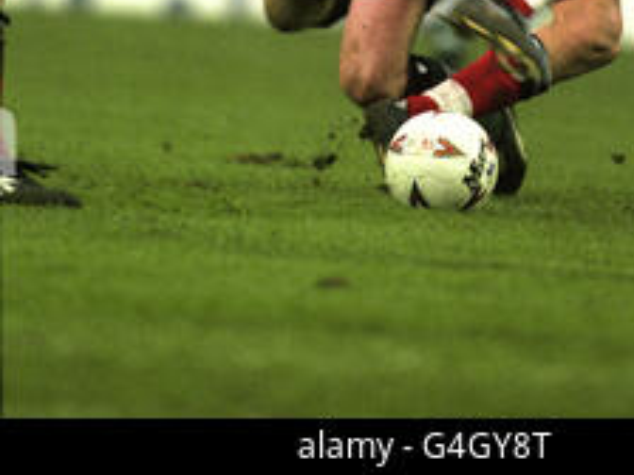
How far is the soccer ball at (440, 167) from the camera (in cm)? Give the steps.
Opposite edges: (383, 161), (498, 161)
Actual size: about 28.5 cm
Size in pixels = 498 - 383 = 115 px
Focal length: about 4730 px
Depth = focal length * actual size / size in pixels = 4730 * 28.5 / 115 = 1172.2 cm
